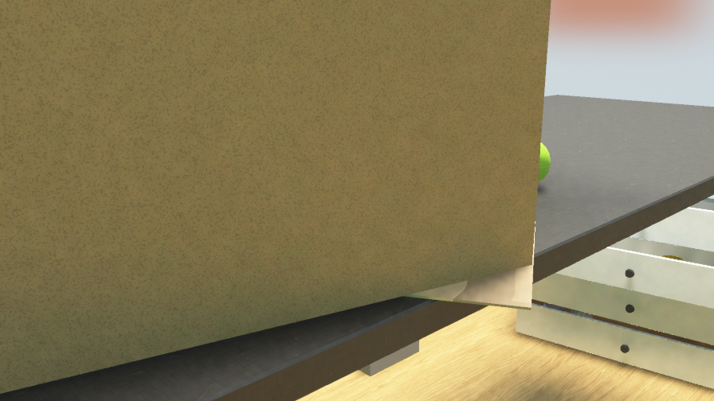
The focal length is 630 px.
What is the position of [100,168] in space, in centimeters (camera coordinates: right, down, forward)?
(-13.5, -1.7, 33.1)

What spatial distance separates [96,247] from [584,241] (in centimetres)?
43.7

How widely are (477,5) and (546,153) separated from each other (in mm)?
353

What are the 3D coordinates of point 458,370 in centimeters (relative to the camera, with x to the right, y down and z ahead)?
(33.8, 56.6, 208.4)

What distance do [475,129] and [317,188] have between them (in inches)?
5.04

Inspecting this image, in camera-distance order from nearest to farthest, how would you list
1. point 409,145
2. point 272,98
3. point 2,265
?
point 2,265
point 272,98
point 409,145

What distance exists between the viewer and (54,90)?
31.2 cm

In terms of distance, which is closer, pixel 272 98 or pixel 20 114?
pixel 20 114

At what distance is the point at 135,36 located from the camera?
0.324m

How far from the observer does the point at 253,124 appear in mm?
366

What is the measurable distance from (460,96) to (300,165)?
0.417ft

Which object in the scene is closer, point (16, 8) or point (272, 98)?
point (16, 8)

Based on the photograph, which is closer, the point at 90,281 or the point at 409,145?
the point at 90,281

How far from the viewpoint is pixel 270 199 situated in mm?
382

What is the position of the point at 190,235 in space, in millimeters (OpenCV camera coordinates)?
(-96, 21, 363)

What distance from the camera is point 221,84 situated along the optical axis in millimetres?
351

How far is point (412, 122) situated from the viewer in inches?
16.50

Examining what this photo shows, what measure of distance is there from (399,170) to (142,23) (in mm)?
186

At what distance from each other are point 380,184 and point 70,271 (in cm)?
19.5

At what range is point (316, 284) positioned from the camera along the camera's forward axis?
1.352 ft

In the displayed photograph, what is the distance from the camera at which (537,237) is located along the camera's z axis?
0.579 m

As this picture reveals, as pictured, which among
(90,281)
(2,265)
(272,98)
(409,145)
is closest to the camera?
(2,265)

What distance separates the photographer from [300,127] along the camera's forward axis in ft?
1.250
